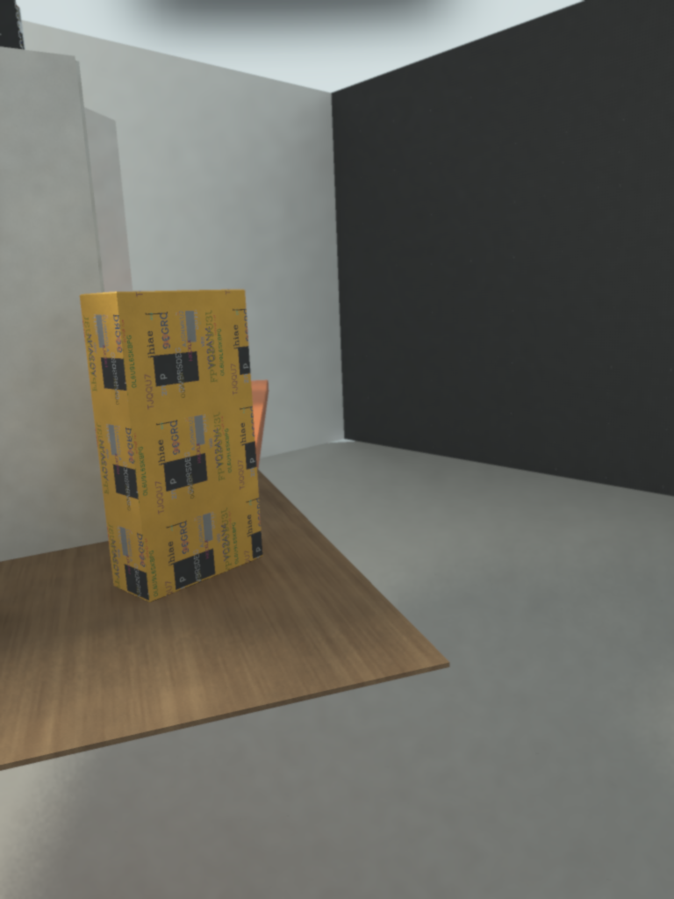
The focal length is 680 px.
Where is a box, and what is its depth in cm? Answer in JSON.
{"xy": [174, 435], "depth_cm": 39.2}
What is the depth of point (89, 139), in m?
1.029
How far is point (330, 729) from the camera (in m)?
1.731
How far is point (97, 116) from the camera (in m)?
1.050
